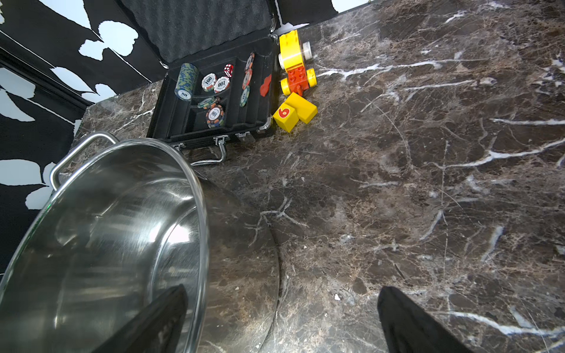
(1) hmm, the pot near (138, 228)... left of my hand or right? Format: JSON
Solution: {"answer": "left"}
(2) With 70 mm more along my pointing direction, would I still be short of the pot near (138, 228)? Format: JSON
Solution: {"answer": true}
